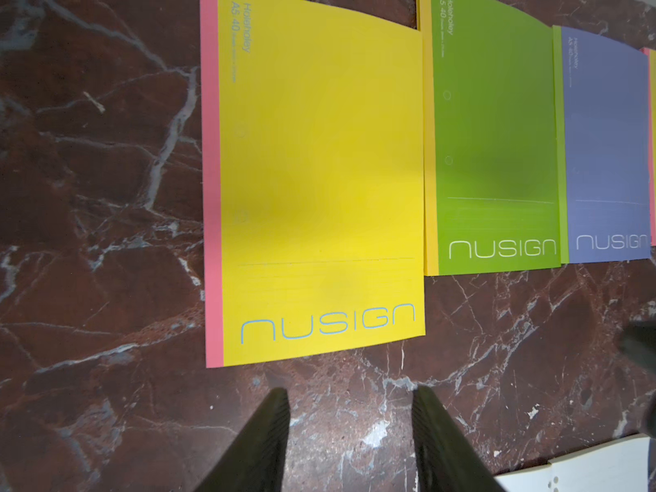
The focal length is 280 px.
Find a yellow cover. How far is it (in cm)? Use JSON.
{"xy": [321, 96], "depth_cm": 18.3}
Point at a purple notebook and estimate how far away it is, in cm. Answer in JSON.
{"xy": [602, 108], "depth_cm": 27.9}
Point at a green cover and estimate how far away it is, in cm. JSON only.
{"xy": [498, 226], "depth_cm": 22.7}
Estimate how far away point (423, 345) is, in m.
0.213
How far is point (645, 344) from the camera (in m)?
0.119
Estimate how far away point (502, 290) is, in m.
0.241
